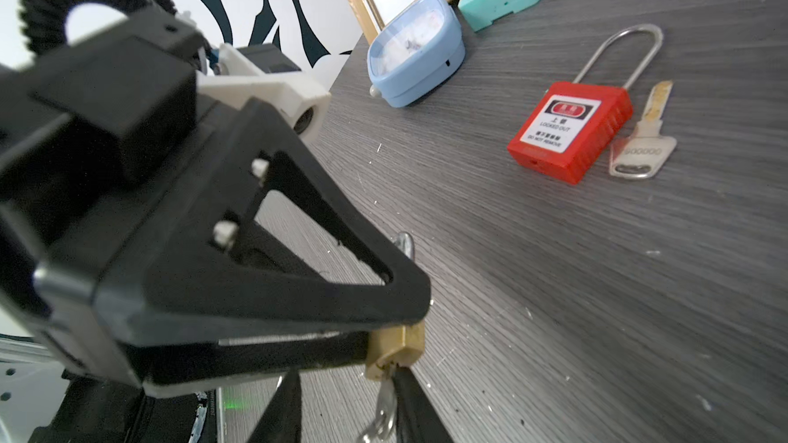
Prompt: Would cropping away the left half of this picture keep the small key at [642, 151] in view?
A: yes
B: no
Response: A

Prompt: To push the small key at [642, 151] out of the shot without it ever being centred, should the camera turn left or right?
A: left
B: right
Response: A

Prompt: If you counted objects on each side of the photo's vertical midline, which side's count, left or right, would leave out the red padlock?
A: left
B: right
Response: A

